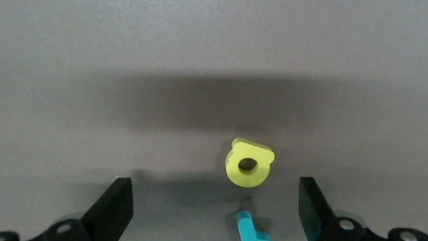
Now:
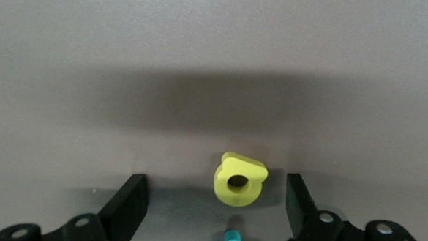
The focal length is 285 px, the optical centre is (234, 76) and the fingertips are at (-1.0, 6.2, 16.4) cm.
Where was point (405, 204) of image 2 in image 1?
[414, 191]
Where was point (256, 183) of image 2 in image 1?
[264, 166]
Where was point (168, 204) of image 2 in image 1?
[179, 190]
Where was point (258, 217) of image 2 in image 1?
[267, 197]
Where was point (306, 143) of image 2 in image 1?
[312, 136]
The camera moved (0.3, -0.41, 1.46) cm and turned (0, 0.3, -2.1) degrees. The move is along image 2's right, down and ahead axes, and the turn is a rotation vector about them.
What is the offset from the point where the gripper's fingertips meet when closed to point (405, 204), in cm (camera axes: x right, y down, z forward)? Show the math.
In image 1: (414, 191)
Lens distortion: small
Corrected for the turn = (414, 191) rotated by (0, -0.3, 2.1) degrees = (408, 197)
Disparity in y = 197 - 204 = -7 px, too small to triangulate
Depth ≈ 16.4 cm
Right of the camera ≈ 10.0 cm
Down from the camera ≈ 7.5 cm
From the fingertips = (right, down, depth) - fingertips = (10.0, 7.5, 16.4) - (-1.0, 6.2, 16.4) = (11.0, 1.3, 0.0) cm
Between the fingers? no
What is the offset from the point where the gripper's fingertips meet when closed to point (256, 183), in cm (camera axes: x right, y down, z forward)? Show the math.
In image 1: (264, 166)
Lens distortion: small
Corrected for the turn = (264, 166) rotated by (0, -0.3, 2.1) degrees = (259, 167)
Disparity in y = 167 - 183 = -16 px
Pixels from centre = 167 - 76 = 91 px
Depth = (focal length * move down - pixels from centre * move ahead) / disparity = (285 * (-0.41) - 91 * 1.46) / (-16) = (-116.85 - 132.86) / (-16) = -249.71 / (-16) = 15.6 cm
Right of the camera = (x - centre x) * depth / focal length = (256 - 234) * 15.6 / 285 = 1.2 cm
Down from the camera = (y - centre y) * depth / focal length = (183 - 76) * 15.6 / 285 = 5.9 cm
From the fingertips = (right, down, depth) - fingertips = (1.2, 5.9, 15.6) - (-1.0, 6.2, 16.4) = (2.2, -0.3, -0.8) cm
Between the fingers? maybe
